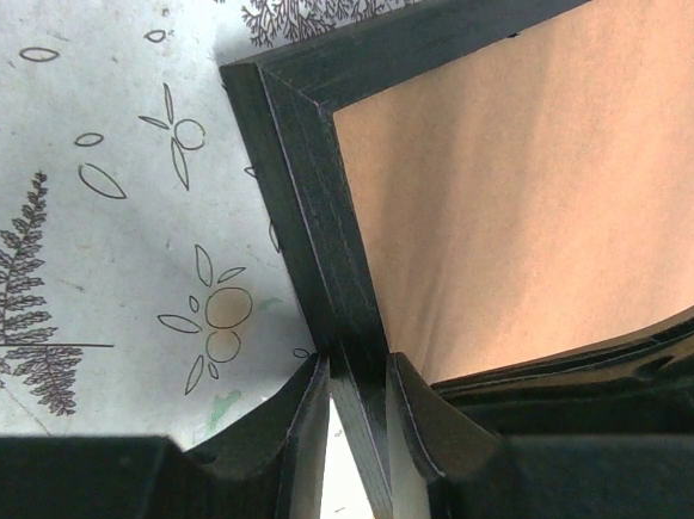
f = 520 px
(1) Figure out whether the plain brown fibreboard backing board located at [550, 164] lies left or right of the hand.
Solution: Going by the photo, right.
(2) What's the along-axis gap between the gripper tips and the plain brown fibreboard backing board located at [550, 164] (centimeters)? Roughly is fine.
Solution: 8 cm more.
